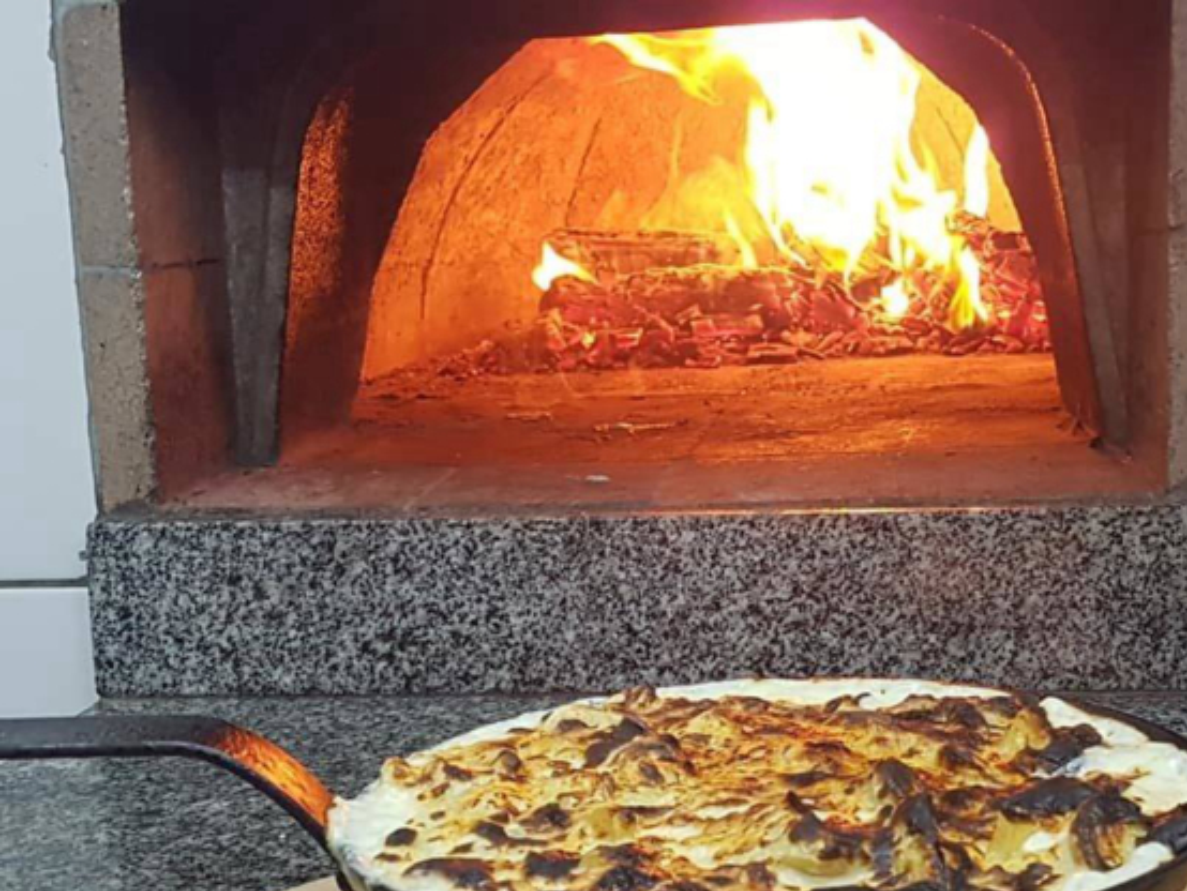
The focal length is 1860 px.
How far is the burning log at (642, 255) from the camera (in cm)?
330.5
